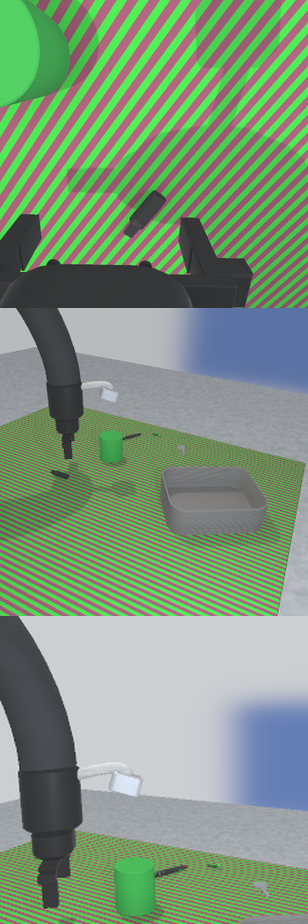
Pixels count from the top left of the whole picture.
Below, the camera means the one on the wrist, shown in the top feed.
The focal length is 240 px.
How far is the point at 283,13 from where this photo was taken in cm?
16.8

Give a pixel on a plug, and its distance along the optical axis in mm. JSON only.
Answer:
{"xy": [145, 213], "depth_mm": 192}

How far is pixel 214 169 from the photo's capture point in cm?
19.9

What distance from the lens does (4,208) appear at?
18.8cm

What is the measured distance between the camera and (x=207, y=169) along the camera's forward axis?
0.20 meters

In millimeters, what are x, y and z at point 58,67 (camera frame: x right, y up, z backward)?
(-56, 50, -136)

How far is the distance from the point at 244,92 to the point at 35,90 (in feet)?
0.47

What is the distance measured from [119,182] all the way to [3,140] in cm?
9.4

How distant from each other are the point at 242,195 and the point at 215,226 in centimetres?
3.6

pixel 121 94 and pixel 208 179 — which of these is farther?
pixel 208 179

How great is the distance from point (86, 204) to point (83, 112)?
7.8 cm

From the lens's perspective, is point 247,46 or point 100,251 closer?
point 247,46

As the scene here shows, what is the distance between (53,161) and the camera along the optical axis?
18.1 centimetres

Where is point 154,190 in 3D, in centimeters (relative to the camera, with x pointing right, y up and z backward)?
(0.1, -3.0, -19.9)

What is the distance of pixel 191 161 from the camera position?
0.20m

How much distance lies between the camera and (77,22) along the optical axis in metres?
0.15

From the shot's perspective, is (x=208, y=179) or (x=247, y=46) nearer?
(x=247, y=46)

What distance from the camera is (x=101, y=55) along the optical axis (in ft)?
0.53
